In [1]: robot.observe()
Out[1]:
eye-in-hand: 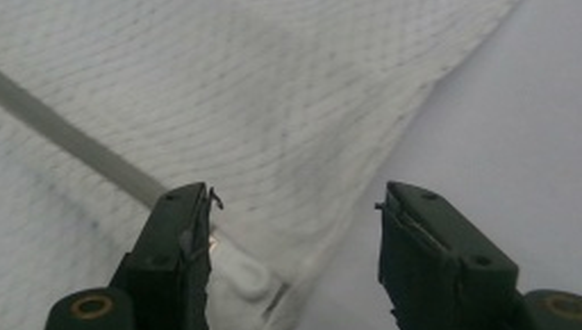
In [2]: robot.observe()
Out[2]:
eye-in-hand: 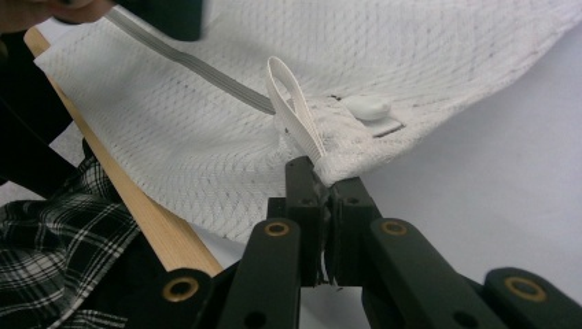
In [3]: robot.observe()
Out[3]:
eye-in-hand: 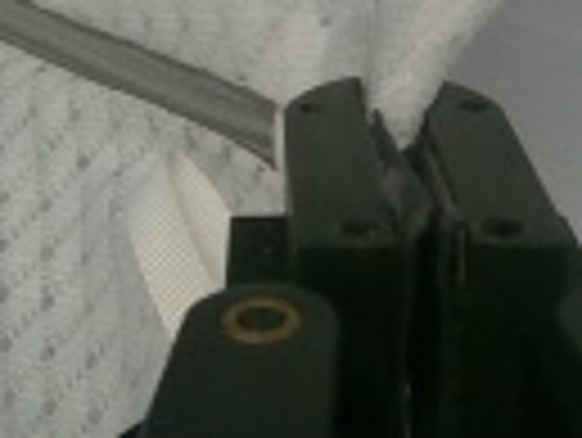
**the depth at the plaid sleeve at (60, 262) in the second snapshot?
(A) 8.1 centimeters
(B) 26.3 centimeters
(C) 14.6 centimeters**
B

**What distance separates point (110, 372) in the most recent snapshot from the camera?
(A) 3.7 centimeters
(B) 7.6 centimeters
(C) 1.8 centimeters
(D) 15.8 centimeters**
D

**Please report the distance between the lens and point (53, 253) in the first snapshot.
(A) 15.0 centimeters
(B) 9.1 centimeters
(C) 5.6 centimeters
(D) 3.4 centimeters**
A

